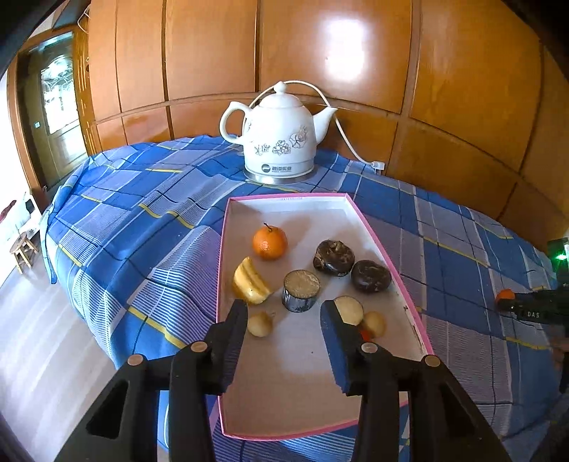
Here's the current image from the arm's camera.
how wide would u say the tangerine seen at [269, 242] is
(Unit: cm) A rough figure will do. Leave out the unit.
4
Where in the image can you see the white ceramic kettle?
[279, 139]
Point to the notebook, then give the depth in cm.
can't see any notebook
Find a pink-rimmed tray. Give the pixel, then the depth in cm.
[296, 373], 17 cm
